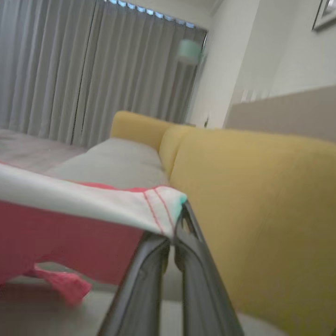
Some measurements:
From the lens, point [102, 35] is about 327 cm away.
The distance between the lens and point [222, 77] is 203 cm.
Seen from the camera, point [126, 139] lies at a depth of 271 cm.
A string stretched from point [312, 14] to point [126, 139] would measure 197 cm.
